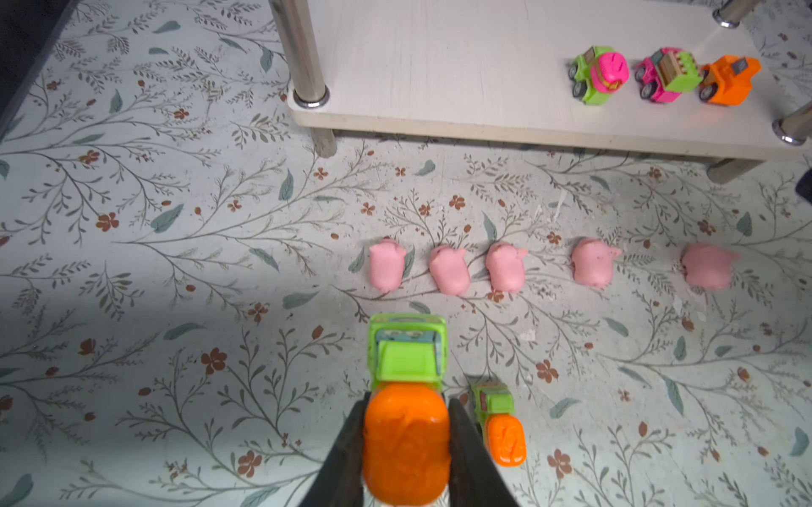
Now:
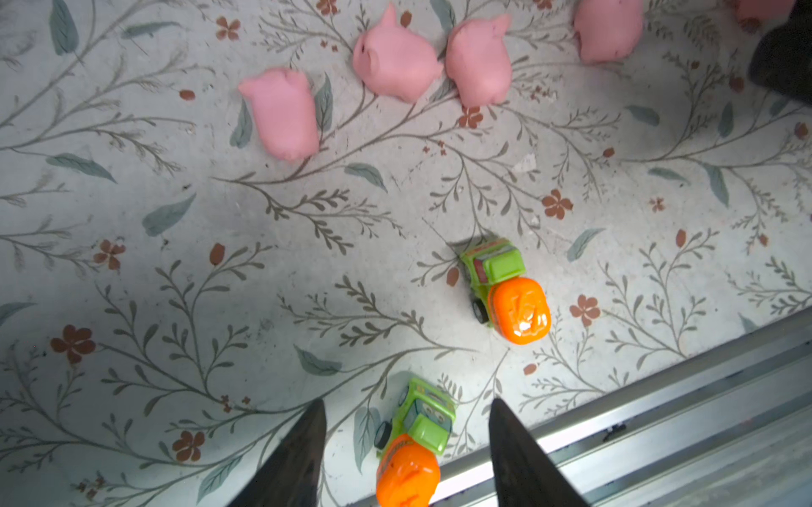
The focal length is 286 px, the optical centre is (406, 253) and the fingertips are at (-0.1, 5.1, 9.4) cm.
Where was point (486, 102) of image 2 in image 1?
[507, 290]
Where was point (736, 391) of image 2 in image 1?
out of view
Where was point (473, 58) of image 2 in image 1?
[502, 265]
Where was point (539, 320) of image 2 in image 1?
[516, 450]
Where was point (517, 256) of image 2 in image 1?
[510, 398]
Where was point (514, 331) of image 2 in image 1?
[498, 453]
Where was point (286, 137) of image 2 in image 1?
[384, 279]
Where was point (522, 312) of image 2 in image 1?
[506, 440]
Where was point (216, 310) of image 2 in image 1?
[303, 368]
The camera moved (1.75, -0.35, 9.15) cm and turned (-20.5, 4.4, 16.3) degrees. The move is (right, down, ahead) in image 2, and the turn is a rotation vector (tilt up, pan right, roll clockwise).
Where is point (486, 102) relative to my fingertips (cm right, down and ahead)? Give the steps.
Same point in image 1: (507, 290)
Lens distortion: small, but non-square pixels can throw off triangulation
Depth ~ 16.0 cm
Right of the camera ~ 4.5 cm
Down from the camera ~ -7.9 cm
Offset = (right, down, depth) - fingertips = (4.5, -7.9, 16.0) - (-0.1, 5.1, 9.4) = (4.6, -13.0, 6.6) cm
If I closed now, would that point be between the fingertips? no
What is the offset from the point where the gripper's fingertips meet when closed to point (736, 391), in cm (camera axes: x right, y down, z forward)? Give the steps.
Same point in image 1: out of view, so can't triangulate
Depth ~ 18.5 cm
Right of the camera ~ 21.5 cm
Down from the camera ~ 8.4 cm
Offset = (right, down, depth) - fingertips = (21.5, 8.4, 18.5) - (-0.1, 5.1, 9.4) = (21.6, 3.3, 9.1) cm
If I closed now, would that point be between the fingertips? no
